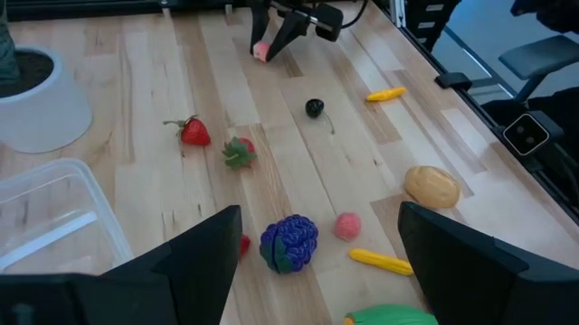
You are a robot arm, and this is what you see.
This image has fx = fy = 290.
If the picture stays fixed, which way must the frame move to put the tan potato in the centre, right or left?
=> right
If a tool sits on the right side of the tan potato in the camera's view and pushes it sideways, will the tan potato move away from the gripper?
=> no
